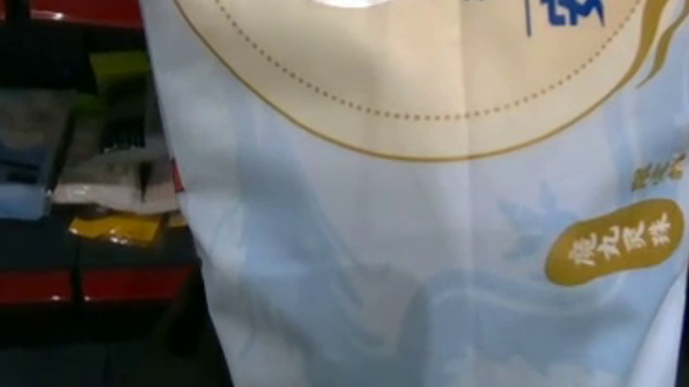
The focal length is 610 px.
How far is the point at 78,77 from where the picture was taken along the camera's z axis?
847 mm

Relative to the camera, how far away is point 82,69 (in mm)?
846

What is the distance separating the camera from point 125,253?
0.757 m

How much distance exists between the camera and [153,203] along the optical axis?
76.0 cm

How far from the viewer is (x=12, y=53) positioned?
2.714 feet

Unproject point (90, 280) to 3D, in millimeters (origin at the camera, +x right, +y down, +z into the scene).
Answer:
(-298, 103, 743)

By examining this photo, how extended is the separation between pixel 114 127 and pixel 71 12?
353 mm

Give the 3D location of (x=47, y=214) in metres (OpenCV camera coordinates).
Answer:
(-0.351, 0.026, 0.752)

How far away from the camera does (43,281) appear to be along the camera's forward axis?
0.733 meters

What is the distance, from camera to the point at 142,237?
0.766m

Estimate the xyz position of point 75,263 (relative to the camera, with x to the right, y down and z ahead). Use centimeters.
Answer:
(-31.3, 8.2, 73.9)

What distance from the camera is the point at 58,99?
810mm

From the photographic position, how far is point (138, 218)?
2.517 ft
